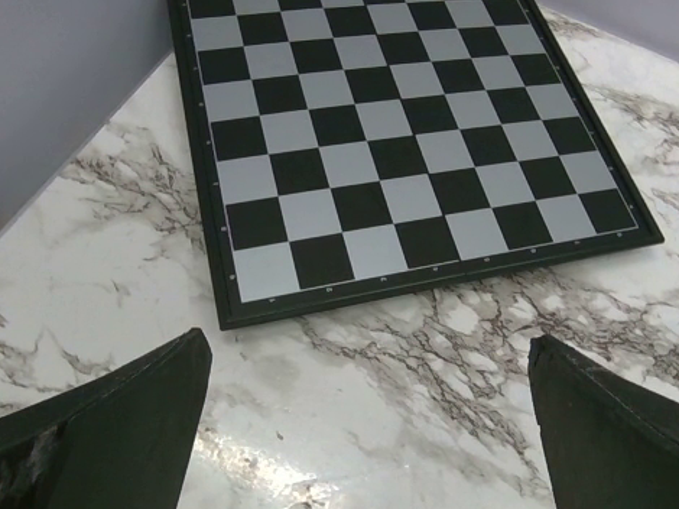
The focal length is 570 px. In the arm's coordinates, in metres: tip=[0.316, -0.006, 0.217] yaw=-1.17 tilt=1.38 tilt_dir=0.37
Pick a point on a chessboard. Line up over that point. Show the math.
Chessboard: at (387, 127)
Going straight down, the gripper lands at: (321, 479)
Gap right in the image ≈ 0.033 m
Gap up in the image ≈ 0.244 m
Image right, in the arm's axes = (cos(yaw), sin(yaw)) = (cos(-1.17), sin(-1.17)) = (0.390, -0.921)
Image up, in the arm's axes = (-sin(yaw), cos(yaw)) = (0.921, 0.390)
Move = gap right · image right + gap up · image up = 0.033 · (0.390, -0.921) + 0.244 · (0.921, 0.390) = (0.238, 0.065) m
Goal = tip + move = (0.316, -0.006) + (0.238, 0.065) = (0.554, 0.059) m
Length of the move = √(0.238² + 0.065²) = 0.247 m
Lined up already (within 0.02 m)? 0.247 ≥ 0.02, so no
